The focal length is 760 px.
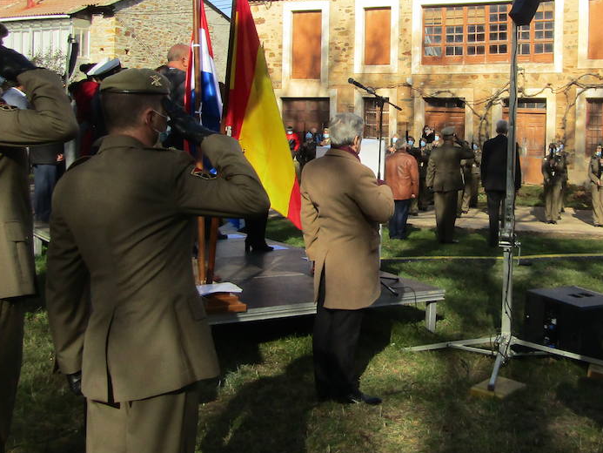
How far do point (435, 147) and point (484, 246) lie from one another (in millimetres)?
1814

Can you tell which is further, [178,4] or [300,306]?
[178,4]

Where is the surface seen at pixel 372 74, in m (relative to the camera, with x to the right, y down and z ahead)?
(2.46, -5.25, 25.81)

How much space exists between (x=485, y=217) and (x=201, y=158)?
11.3 metres

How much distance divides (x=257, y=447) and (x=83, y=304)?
69.8 inches

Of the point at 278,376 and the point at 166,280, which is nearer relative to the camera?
the point at 166,280

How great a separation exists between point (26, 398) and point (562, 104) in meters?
20.8

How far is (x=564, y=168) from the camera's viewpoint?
15535 millimetres

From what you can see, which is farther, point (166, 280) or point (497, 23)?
point (497, 23)

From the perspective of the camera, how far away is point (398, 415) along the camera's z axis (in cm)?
499

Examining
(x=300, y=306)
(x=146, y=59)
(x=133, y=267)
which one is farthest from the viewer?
(x=146, y=59)

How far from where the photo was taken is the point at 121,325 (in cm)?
266

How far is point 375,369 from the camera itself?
5.85 m

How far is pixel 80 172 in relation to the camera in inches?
105

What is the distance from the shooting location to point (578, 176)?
2270 centimetres

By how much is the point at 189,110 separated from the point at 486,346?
302cm

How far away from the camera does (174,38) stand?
108ft

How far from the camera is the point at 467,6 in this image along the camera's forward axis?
79.9 ft

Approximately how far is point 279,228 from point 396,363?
724cm

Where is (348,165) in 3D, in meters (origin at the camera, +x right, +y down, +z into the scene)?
(0.31, -0.41, 4.99)

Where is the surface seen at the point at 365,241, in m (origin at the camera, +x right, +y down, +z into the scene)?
(0.43, 0.10, 5.06)

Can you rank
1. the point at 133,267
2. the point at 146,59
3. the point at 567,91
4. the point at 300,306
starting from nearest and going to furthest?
the point at 133,267, the point at 300,306, the point at 567,91, the point at 146,59

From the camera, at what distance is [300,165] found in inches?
849
